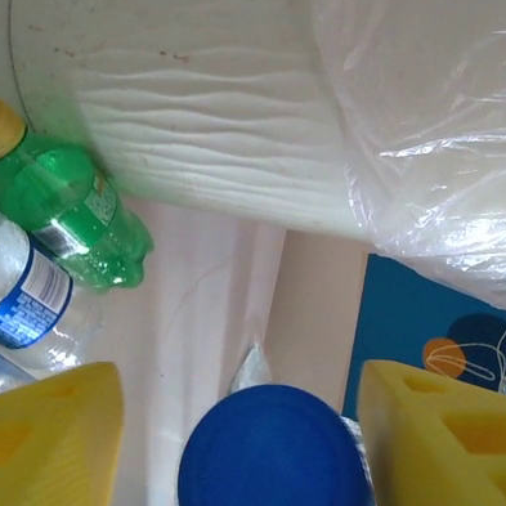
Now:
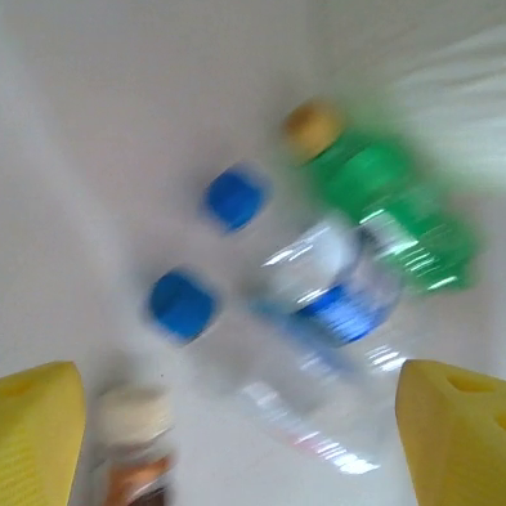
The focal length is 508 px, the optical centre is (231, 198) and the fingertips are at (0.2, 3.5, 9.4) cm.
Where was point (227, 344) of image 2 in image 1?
out of view
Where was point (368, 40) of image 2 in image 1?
[56, 47]
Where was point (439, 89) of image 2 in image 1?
[119, 110]
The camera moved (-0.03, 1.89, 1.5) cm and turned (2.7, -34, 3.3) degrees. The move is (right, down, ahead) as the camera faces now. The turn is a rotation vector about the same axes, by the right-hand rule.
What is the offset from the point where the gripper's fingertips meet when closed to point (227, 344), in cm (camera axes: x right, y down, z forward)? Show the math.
Match in image 1: out of view, so can't triangulate
Depth ≈ 29.3 cm
Right of the camera = (x - centre x) * depth / focal length = (227 - 231) * 29.3 / 508 = -0.2 cm
Down from the camera = (y - centre y) * depth / focal length = (344 - 198) * 29.3 / 508 = 8.4 cm
From the fingertips = (right, down, depth) - fingertips = (-0.2, 8.4, 29.3) - (0.2, 3.5, 9.4) = (-0.4, 4.9, 19.9) cm
Is that point where the fingertips would close? no
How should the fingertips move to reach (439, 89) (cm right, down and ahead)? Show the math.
Match in image 1: (119, 110)
Lens distortion: small
With the camera's turn undone = (119, 110) rotated by (-2.7, 34, -3.3) degrees = (427, 129)
Shift in y = 129 - 89 = 40 px
Pixels from centre = 129 - 198 = -69 px
Depth = (focal length * move down - pixels from centre * move ahead) / shift = (508 * 1.89 - (-69) * 1.5) / 40 = (960.12 - (-103.5)) / 40 = 1063.62 / 40 = 26.6 cm
Right of the camera ≈ 11.0 cm
Down from the camera ≈ -5.7 cm
From the fingertips = (right, down, depth) - fingertips = (11.0, -5.7, 26.6) - (0.2, 3.5, 9.4) = (10.8, -9.2, 17.2) cm
Is that point where the fingertips would close? no
